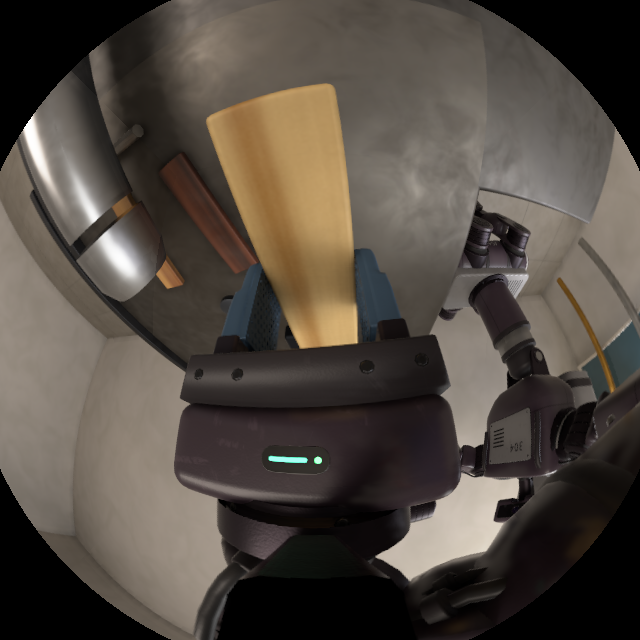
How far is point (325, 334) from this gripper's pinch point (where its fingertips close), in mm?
50

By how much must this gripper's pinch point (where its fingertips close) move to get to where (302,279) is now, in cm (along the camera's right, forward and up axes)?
(-0.6, -1.2, -0.3)

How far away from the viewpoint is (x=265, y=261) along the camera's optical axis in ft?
0.348

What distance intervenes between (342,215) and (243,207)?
44 millimetres

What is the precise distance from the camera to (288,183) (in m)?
0.073

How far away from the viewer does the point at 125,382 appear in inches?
62.02

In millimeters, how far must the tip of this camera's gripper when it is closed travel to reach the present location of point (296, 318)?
32

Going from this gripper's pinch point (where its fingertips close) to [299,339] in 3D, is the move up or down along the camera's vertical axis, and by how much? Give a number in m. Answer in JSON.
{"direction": "down", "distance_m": 0.041}

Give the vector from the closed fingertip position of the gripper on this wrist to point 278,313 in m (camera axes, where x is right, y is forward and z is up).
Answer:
(-0.023, 0.007, -0.021)

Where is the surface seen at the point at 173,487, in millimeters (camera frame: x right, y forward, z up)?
(-1094, 962, -1251)

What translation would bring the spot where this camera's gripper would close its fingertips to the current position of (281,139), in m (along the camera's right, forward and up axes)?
(-0.010, -0.071, 0.042)

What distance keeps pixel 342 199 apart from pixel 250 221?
4.2 centimetres

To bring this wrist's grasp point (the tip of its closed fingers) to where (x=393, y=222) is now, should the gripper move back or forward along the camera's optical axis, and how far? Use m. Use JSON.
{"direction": "forward", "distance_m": 0.155}

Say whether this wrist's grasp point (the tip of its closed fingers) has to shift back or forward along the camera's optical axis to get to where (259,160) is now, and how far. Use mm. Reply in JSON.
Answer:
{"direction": "back", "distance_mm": 65}

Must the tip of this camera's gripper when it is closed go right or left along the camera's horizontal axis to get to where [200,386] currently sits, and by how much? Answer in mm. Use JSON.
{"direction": "left", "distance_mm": 40}

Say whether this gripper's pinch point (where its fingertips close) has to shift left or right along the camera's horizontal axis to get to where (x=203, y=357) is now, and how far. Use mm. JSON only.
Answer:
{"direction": "left", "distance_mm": 42}

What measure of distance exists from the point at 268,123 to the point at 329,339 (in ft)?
0.484

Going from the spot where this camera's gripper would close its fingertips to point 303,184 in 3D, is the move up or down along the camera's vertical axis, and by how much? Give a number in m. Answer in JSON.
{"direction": "up", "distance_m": 0.030}

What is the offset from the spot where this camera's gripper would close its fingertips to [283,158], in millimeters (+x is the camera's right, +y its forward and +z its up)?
(-10, -65, 37)

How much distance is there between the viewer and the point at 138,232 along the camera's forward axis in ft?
0.551
